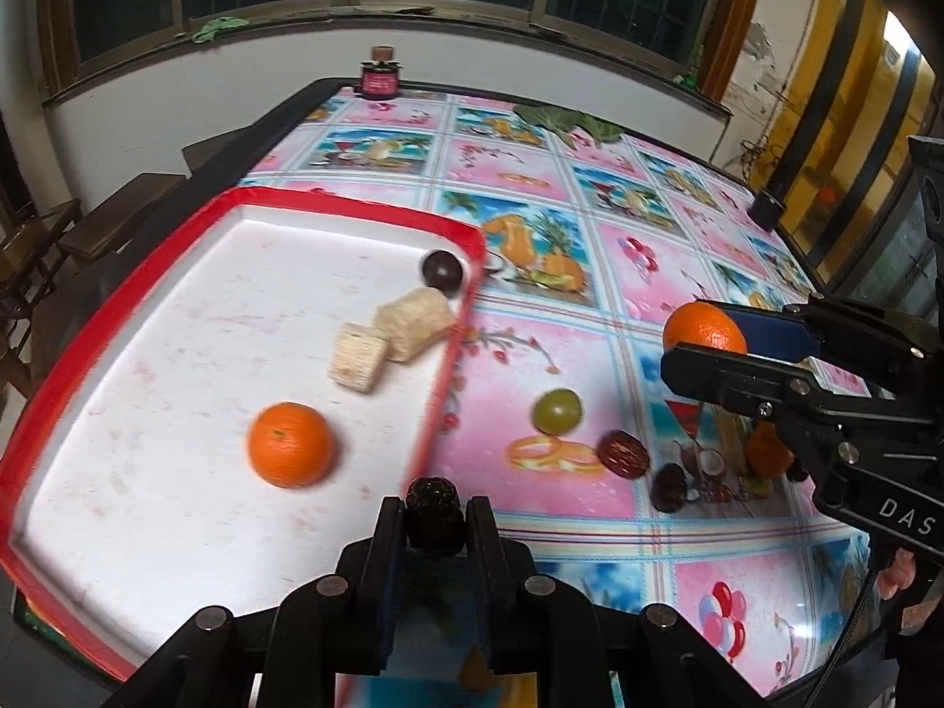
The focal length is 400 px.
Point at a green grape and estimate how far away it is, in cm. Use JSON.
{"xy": [558, 409], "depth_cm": 19.3}
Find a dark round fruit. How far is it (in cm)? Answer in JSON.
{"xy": [441, 269], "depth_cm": 22.9}
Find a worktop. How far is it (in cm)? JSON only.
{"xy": [650, 290], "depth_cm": 28.6}
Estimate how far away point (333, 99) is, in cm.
47.5
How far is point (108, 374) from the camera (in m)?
0.185
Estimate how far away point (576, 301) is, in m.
0.266
